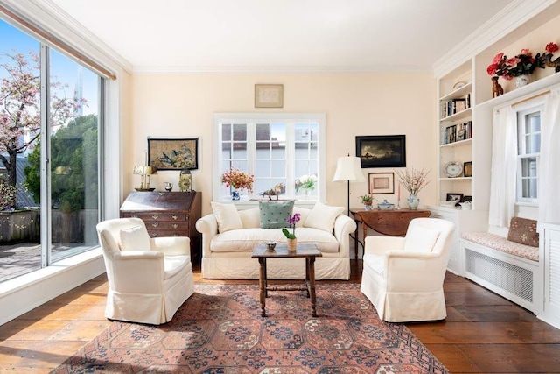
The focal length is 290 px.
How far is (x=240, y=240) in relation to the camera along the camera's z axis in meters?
3.48

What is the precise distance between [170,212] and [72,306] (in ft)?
4.70

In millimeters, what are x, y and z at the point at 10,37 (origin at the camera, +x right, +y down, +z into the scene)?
(-2408, -1335, 2605)

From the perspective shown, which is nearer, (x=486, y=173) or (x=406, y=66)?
(x=486, y=173)

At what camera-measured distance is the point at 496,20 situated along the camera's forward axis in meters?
3.12

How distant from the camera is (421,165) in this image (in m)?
4.44

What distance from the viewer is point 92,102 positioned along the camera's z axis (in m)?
3.77

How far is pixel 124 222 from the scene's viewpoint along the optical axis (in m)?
2.75

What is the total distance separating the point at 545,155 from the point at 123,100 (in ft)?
16.5

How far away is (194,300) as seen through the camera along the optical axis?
9.32 ft

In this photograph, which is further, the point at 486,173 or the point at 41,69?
the point at 486,173

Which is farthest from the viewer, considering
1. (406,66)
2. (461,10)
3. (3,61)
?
(406,66)

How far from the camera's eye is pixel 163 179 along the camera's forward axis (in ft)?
14.5

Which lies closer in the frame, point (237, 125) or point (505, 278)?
point (505, 278)

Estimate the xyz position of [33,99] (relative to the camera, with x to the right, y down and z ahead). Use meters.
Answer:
(-2.39, -0.85, 2.84)

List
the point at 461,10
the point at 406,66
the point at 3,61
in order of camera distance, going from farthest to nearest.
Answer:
1. the point at 406,66
2. the point at 461,10
3. the point at 3,61

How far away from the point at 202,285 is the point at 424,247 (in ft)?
7.61

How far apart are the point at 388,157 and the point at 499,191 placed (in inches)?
58.3

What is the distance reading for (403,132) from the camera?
175 inches

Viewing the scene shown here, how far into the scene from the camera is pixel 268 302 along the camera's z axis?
9.14 ft

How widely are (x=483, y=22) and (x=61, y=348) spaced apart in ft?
16.1

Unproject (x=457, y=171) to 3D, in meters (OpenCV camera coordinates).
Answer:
(2.49, -0.22, 4.11)

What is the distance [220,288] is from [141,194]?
182 centimetres
